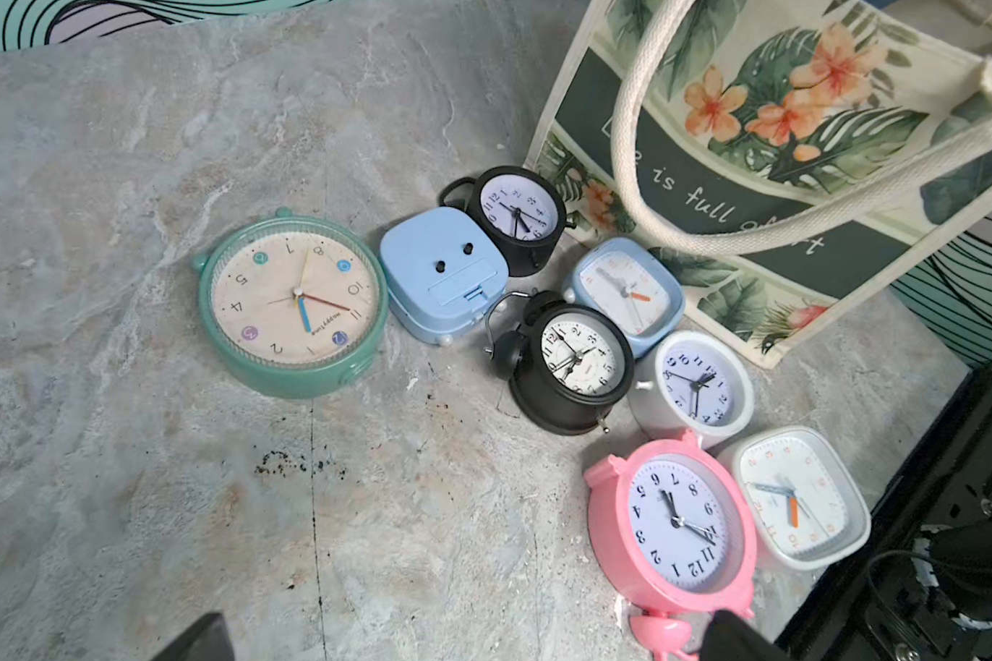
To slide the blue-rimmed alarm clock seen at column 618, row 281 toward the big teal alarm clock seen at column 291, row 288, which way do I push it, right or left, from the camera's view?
Left.
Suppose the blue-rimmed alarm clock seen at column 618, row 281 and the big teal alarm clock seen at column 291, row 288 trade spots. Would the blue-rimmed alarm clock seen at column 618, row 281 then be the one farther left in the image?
Yes.
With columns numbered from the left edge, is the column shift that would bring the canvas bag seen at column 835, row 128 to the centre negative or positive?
Negative.
